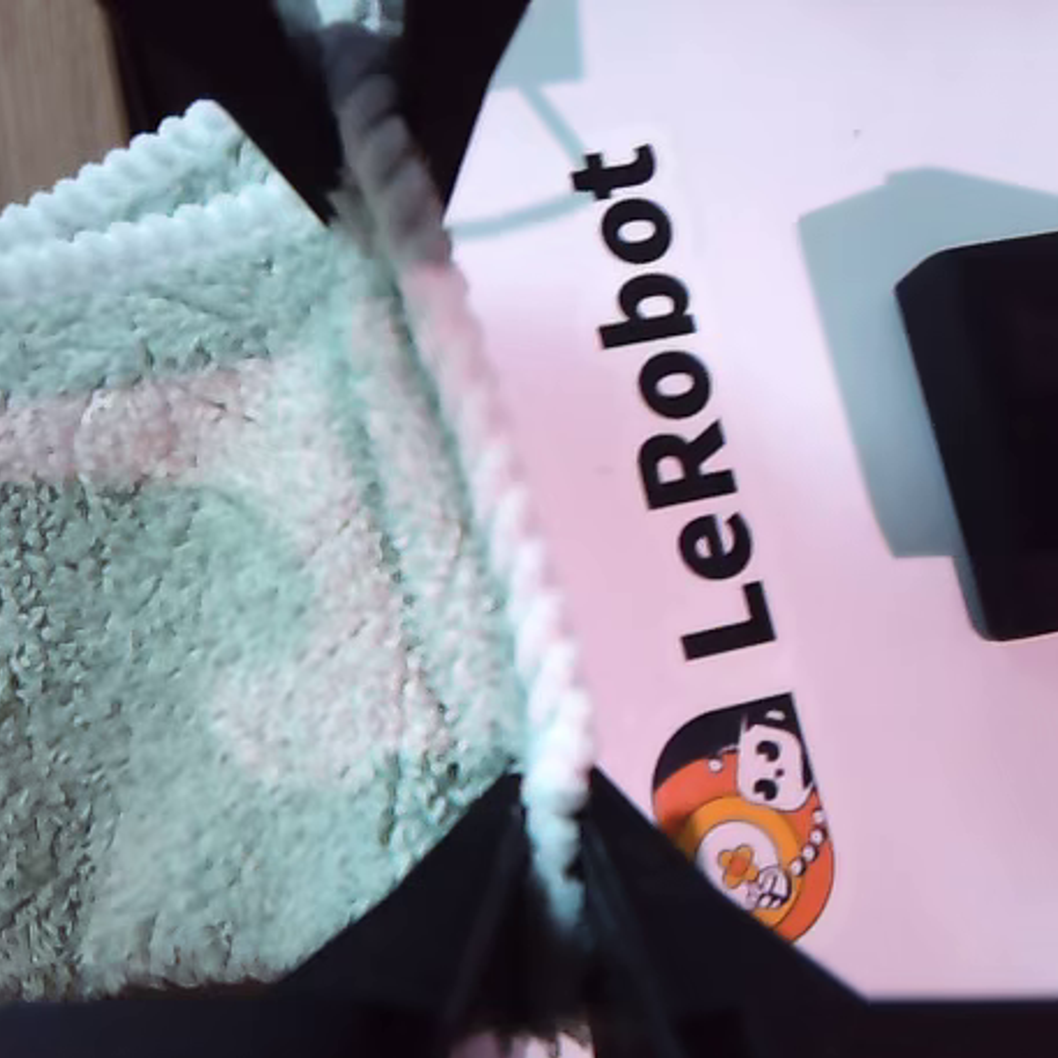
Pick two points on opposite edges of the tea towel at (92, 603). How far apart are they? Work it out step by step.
Real size ≈ 14.2 cm
Edges: (19, 204), (162, 983)
Size in the image = √((162 − 19)² + (983 − 204)²) = 792 px
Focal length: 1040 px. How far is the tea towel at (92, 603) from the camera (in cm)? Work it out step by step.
Depth = focal length × real size / size in the image = 1040 × 14.2 / 792 = 18.6 cm
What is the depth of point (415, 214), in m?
0.139
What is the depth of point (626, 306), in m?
0.223
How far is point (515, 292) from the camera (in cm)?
22.1
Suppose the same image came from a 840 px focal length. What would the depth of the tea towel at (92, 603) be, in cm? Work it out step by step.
Depth = focal length × real size / size in the image = 840 × 14.2 / 792 = 15.1 cm
